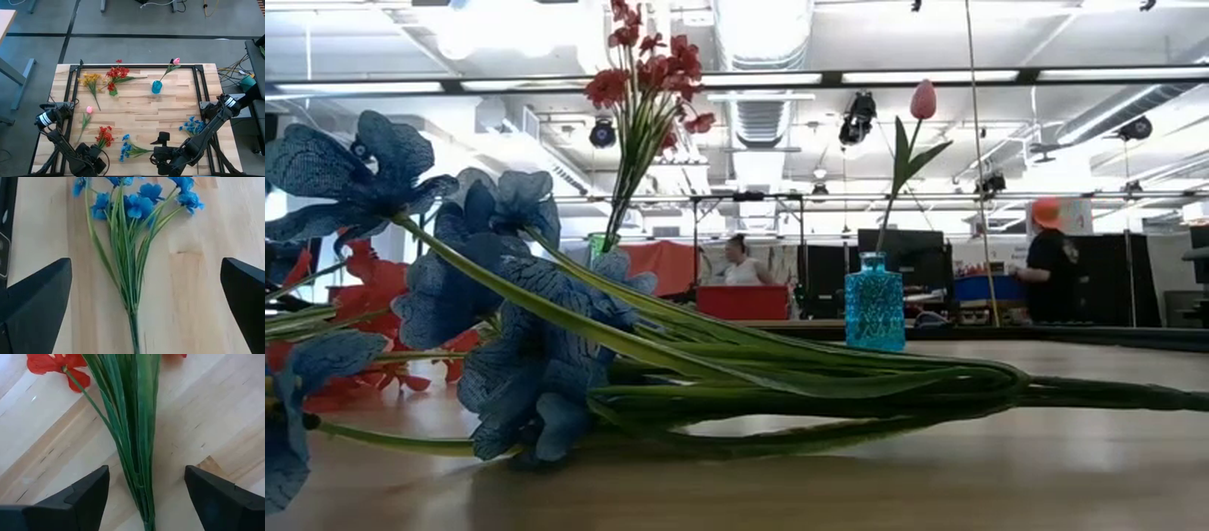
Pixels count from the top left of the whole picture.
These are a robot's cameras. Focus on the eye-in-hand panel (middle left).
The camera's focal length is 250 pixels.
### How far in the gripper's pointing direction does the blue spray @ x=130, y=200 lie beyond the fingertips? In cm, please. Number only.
18.3

